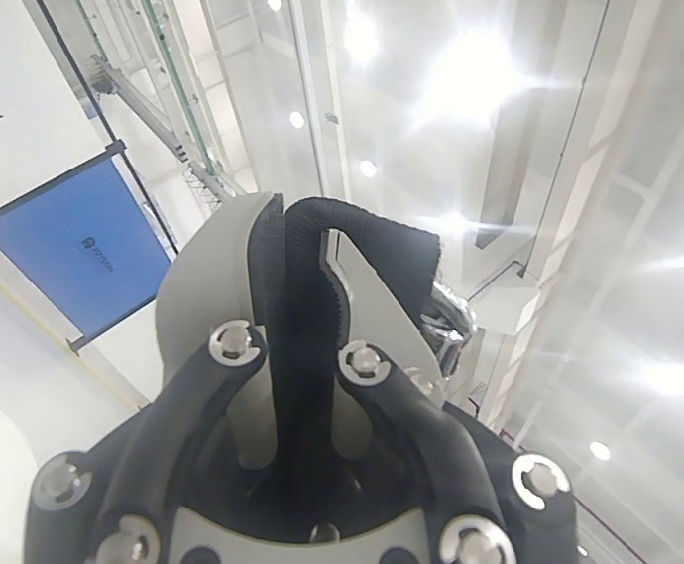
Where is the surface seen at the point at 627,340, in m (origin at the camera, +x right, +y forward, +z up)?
(3.229, 5.594, -0.659)

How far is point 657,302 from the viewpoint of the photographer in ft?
16.246

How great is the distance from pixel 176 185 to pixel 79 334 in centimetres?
540.1

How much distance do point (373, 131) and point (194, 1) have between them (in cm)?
385.7

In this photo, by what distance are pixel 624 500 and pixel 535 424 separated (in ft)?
5.151

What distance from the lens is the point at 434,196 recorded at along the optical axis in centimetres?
604.1

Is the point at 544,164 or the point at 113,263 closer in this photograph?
the point at 113,263

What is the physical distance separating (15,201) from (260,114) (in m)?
5.377

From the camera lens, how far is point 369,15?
16.012 ft

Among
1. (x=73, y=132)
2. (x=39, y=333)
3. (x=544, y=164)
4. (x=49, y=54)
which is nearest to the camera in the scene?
(x=49, y=54)

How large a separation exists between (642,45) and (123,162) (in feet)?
13.026

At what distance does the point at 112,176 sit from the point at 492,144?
373.2 centimetres

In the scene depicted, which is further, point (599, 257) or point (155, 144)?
point (155, 144)

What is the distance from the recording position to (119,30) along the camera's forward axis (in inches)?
323.44

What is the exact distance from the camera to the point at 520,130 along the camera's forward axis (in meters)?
4.819

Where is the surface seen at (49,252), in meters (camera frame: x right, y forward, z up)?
(-2.044, 3.138, 0.200)

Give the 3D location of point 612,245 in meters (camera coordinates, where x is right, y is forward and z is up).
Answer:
(2.783, 5.016, 0.380)

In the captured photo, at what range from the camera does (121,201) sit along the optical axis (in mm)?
3230

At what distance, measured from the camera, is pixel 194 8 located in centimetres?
709.0

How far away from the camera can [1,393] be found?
2236 mm

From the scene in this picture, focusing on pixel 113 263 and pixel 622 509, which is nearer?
pixel 113 263

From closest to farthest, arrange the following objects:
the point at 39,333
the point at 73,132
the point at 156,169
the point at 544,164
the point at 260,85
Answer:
the point at 73,132 < the point at 39,333 < the point at 544,164 < the point at 260,85 < the point at 156,169

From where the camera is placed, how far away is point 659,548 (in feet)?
24.665
